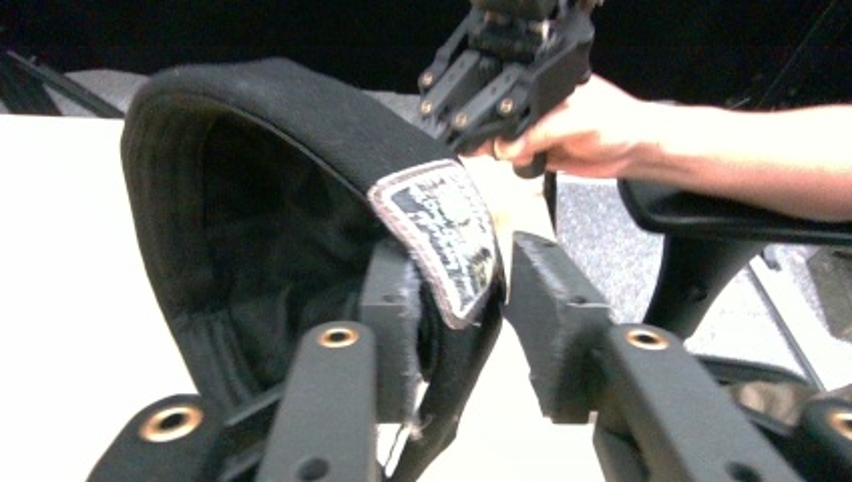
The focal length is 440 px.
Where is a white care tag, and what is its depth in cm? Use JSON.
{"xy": [427, 203], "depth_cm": 9.1}
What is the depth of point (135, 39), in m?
0.94
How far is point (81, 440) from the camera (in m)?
0.23
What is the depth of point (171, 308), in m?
0.18
